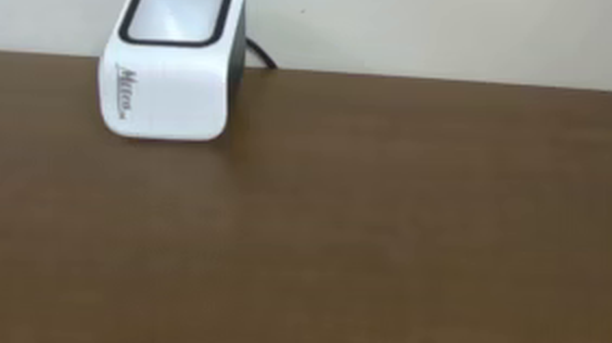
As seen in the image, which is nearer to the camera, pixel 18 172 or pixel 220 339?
pixel 220 339

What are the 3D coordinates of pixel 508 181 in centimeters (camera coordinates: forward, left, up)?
(47.4, -14.0, -0.7)

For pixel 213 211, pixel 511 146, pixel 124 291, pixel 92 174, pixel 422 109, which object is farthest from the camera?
pixel 422 109

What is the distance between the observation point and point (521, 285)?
0.381 metres

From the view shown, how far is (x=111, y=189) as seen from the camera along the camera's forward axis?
0.465 meters

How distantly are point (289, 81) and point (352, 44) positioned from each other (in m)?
0.065

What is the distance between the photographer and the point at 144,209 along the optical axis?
44.8 cm

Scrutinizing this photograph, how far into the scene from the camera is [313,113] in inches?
22.17

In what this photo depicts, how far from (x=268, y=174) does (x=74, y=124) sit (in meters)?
0.163

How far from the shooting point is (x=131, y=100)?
1.664 ft

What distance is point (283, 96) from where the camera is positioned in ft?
1.926

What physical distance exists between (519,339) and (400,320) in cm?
6.0

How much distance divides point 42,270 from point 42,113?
200 mm

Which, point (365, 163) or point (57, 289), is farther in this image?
point (365, 163)

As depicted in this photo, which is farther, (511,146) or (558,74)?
(558,74)

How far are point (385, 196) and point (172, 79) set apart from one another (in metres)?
0.169

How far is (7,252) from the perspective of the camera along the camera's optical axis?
0.410m

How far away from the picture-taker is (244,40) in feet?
1.845

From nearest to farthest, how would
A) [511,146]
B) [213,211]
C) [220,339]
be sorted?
[220,339], [213,211], [511,146]

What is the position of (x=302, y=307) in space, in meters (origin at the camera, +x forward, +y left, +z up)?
(0.368, 0.001, -0.070)

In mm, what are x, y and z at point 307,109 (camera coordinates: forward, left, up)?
(567, -3, 50)

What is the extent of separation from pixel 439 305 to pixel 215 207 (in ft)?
0.517

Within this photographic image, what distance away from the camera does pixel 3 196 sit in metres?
0.461
